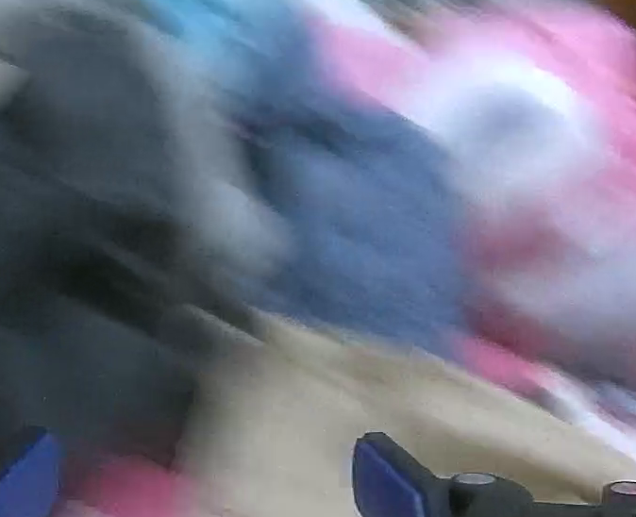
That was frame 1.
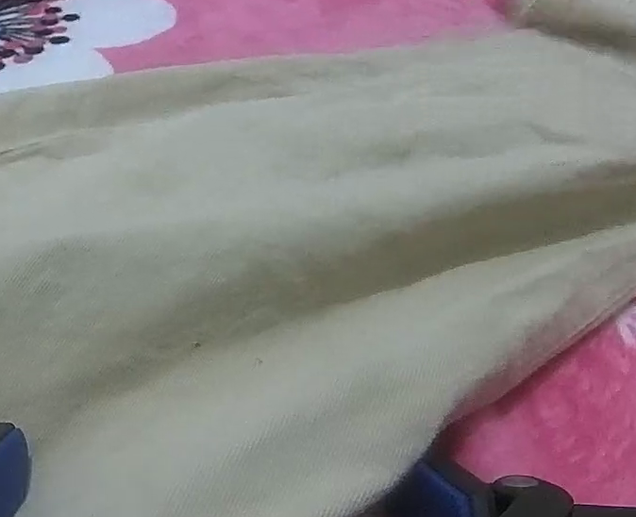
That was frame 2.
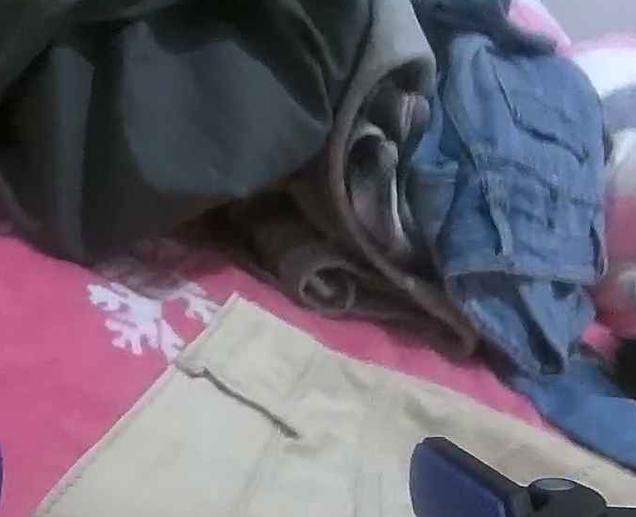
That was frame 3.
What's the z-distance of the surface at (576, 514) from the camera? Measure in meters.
approximately 0.090 m
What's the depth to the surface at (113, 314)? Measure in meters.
approximately 0.317 m
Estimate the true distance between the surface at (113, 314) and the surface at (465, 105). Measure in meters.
approximately 0.305 m
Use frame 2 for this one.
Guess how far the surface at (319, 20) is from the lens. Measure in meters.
approximately 0.398 m
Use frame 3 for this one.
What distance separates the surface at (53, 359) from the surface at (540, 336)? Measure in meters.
approximately 0.348 m
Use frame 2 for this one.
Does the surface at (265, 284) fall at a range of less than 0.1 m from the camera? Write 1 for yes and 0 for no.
0
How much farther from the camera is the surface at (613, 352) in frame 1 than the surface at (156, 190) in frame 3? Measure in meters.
0.376 m
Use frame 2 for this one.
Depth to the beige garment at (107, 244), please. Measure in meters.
approximately 0.168 m
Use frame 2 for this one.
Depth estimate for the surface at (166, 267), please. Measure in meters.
approximately 0.167 m
